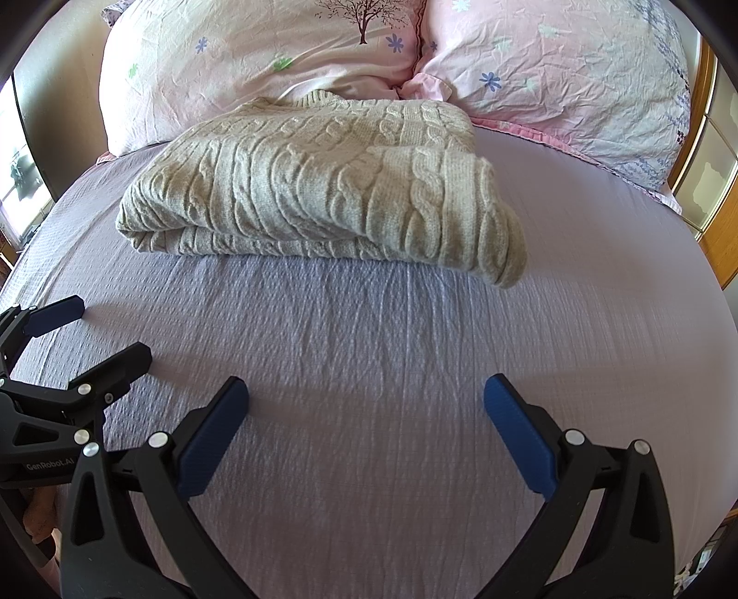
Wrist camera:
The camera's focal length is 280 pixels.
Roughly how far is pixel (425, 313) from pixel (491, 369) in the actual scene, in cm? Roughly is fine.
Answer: 4 centimeters
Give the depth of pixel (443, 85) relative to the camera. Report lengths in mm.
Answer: 258 millimeters
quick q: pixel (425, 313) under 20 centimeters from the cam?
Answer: yep
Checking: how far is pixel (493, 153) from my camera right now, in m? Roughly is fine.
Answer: 0.26 meters
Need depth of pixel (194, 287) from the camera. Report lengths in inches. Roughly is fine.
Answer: 6 inches
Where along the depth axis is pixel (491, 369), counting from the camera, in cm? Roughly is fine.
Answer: 12 centimeters
